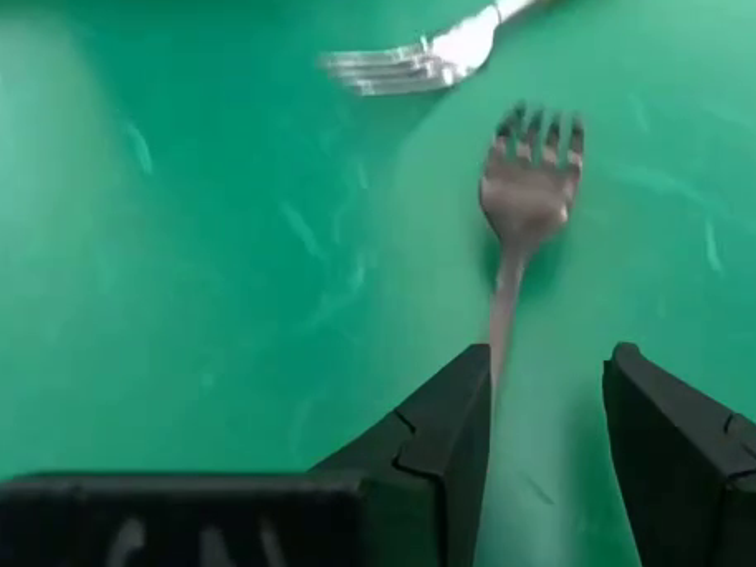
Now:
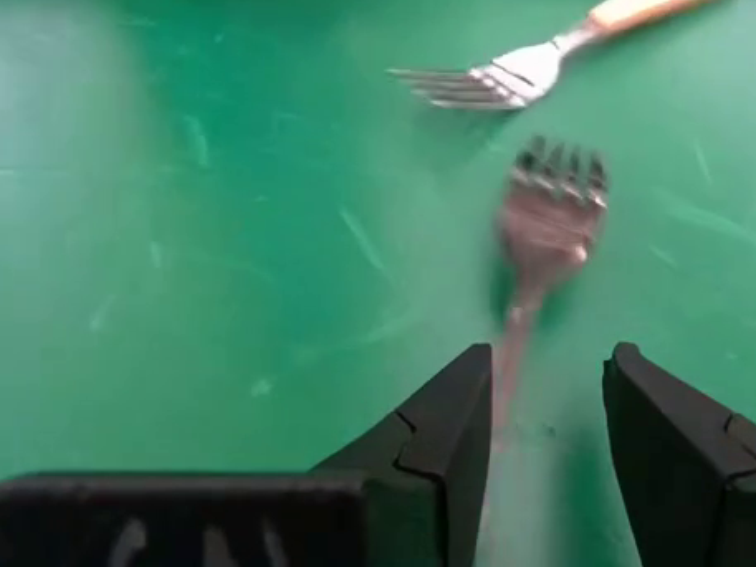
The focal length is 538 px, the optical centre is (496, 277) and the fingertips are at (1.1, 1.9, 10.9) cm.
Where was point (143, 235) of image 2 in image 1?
[93, 245]
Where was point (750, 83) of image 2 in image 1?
[693, 34]
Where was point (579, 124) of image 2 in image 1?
[516, 91]
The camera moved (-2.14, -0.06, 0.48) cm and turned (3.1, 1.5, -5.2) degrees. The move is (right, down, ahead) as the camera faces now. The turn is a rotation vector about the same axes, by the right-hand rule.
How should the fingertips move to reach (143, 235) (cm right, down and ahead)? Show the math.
Same point in image 1: (93, 245)
Lens distortion: small
Without the rotation = (93, 245) rotated by (-3.1, -1.5, 5.2) degrees = (75, 236)
Parallax in x = 75 - 143 = -68 px
Pixels from centre = 75 - 496 = -421 px
Depth = (focal length * move right - pixels from centre * move ahead) / parallax = (538 * (-2.14) - (-421) * 0.48) / (-68) = (-1151.32 - (-202.08)) / (-68) = -949.24 / (-68) = 14.0 cm
Right of the camera: about -9.4 cm
Down from the camera: about -1.1 cm
From the fingertips = (right, down, depth) - fingertips = (-9.4, -1.1, 14.0) - (1.1, 1.9, 10.9) = (-10.5, -3.0, 3.1) cm
Between the fingers? no
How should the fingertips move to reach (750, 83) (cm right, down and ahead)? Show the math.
Same point in image 1: (693, 34)
Lens distortion: small
Without the rotation = (693, 34) rotated by (-3.1, -1.5, 5.2) degrees = (692, 88)
Parallax in x = 692 - 750 = -58 px
Pixels from centre = 692 - 496 = 196 px
Depth = (focal length * move right - pixels from centre * move ahead) / parallax = (538 * (-2.14) - 196 * 0.48) / (-58) = (-1151.32 - 94.08) / (-58) = -1245.4 / (-58) = 21.5 cm
Right of the camera = (x - centre x) * depth / focal length = (750 - 496) * 21.5 / 538 = 10.2 cm
Down from the camera = (y - centre y) * depth / focal length = (83 - 277) * 21.5 / 538 = -7.8 cm
From the fingertips = (right, down, depth) - fingertips = (10.2, -7.8, 21.5) - (1.1, 1.9, 10.9) = (9.1, -9.7, 10.6) cm
Between the fingers? no
